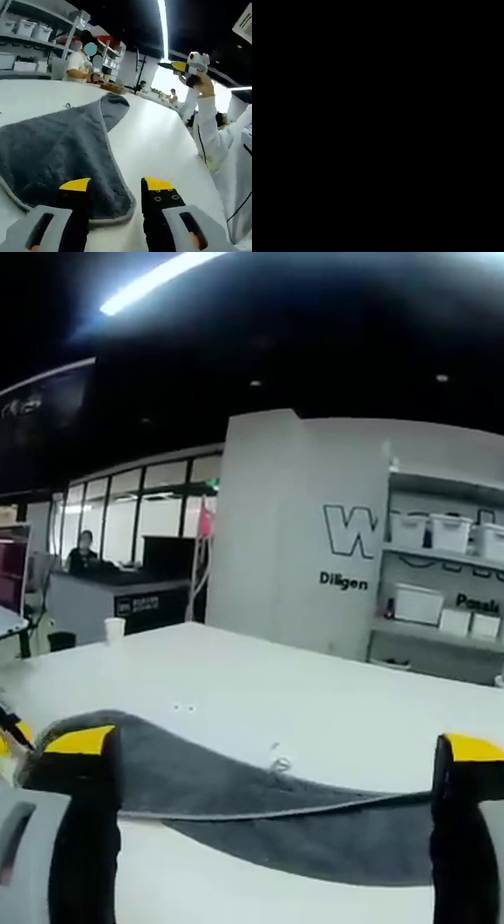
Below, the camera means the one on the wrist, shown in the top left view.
the spot at pixel column 95, row 122 depth estimate: 13.8 inches
depth reading for the white table at column 160, row 140: 17.4 inches
farther from camera (the grey towel at column 55, row 156 vs the spot at pixel column 52, row 73): the spot at pixel column 52, row 73
camera-nearest of the spot at pixel column 175, row 203 and the spot at pixel column 158, row 81: the spot at pixel column 175, row 203
Euclidean the spot at pixel column 158, row 81–the grey towel at column 55, row 156: 248.8 inches
